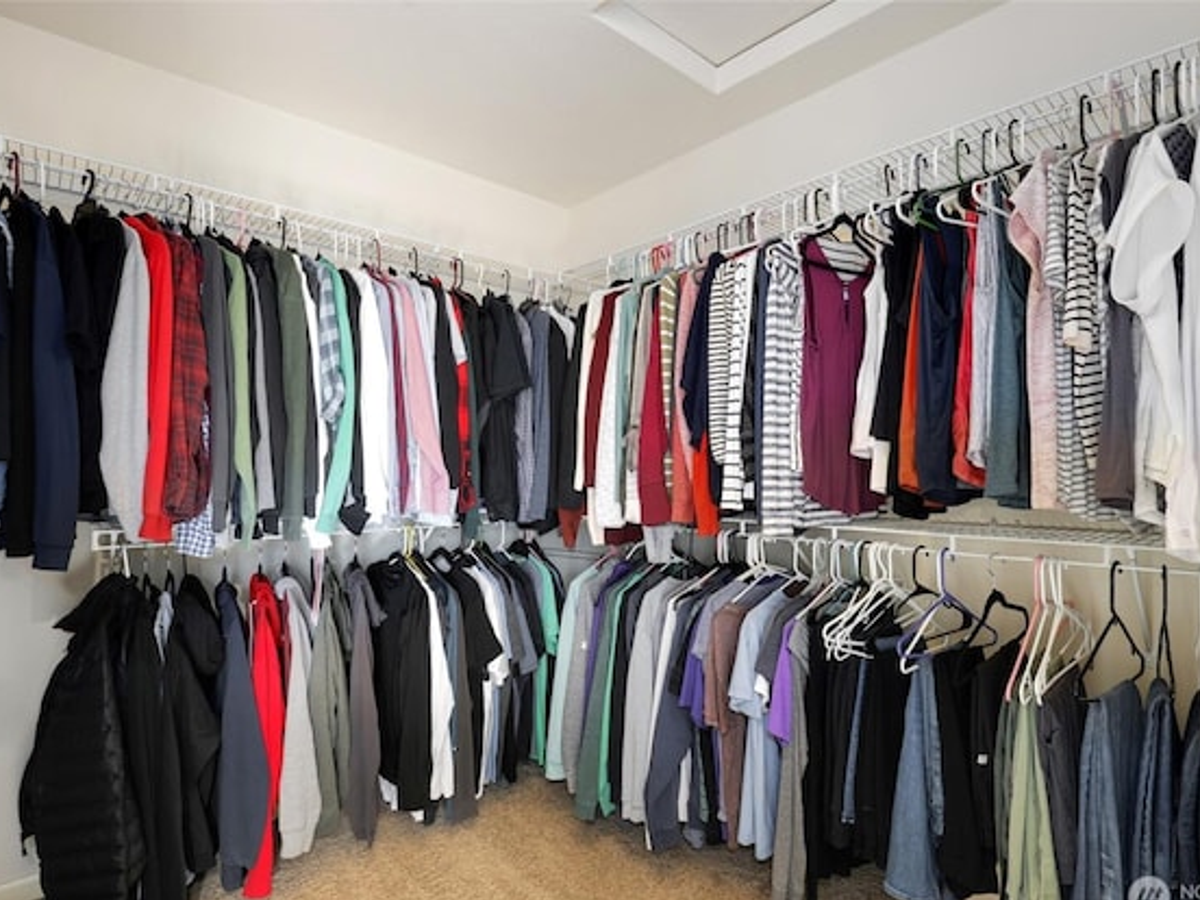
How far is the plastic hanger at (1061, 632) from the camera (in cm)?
169.4
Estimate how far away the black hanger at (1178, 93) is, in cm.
139.1
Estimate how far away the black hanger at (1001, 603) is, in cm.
174.3
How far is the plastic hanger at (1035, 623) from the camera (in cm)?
161.5
